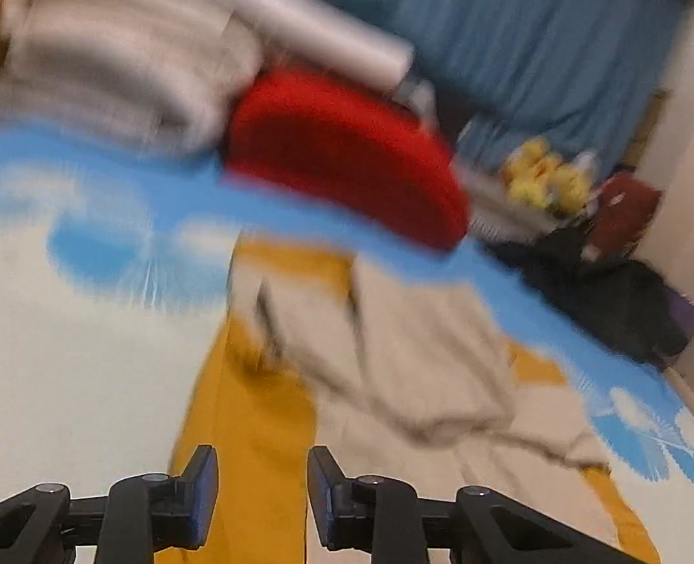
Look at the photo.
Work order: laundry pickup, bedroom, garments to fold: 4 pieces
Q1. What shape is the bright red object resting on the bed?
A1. A rounded half-moon shape

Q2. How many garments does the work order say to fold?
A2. 4 pieces

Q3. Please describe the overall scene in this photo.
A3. The blurry, tilted view shows a bed with a blue and white patterned sheet, and a mustard and beige garment or cloth spread out on it. Behind that are a bright red rounded item, pale bedding, a dark cloth and some yellow plush-like objects, with a blue curtain at the back. Two dark gripper jaws show along the bottom edge.

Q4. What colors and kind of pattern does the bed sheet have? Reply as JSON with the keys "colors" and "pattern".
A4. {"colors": ["blue", "white"], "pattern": "large rounded printed shapes"}

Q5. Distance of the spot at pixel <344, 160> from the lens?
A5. Roughly 102.4 cm.

